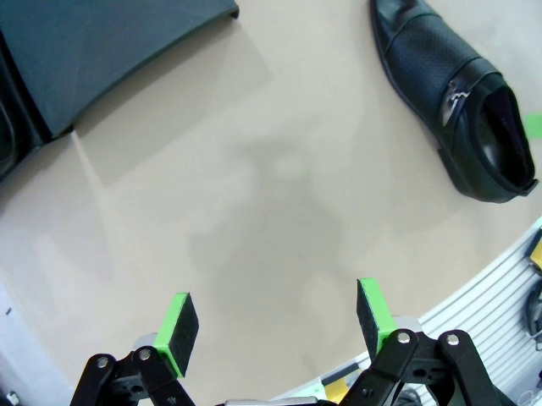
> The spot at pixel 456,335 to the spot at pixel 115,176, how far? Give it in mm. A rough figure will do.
333
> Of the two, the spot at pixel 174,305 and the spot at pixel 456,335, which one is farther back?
spot at pixel 174,305
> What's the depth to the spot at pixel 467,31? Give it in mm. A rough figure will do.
292
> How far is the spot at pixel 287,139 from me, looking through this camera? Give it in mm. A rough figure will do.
307
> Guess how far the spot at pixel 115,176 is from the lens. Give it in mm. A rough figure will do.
307
